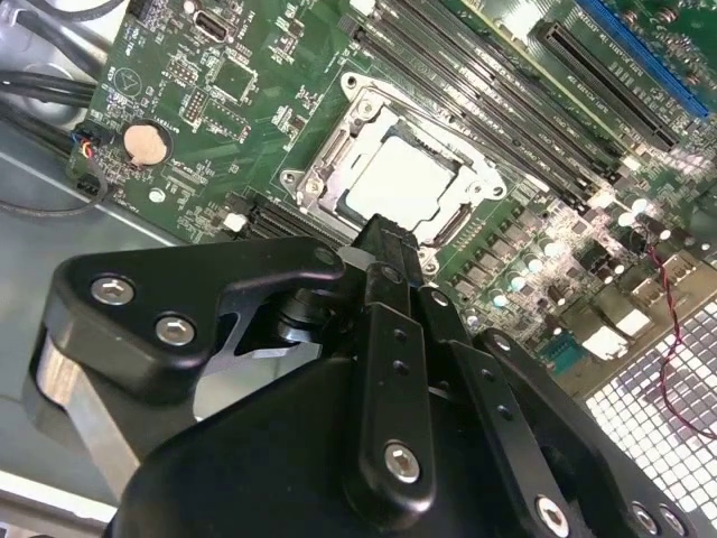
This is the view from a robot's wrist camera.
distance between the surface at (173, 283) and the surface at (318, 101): 15.7 cm
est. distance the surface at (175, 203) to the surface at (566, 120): 20.6 cm
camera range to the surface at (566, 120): 22.0 cm
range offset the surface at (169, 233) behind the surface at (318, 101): 3.2 cm
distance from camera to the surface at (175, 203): 23.7 cm
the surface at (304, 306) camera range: 11.1 cm
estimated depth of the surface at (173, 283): 8.1 cm
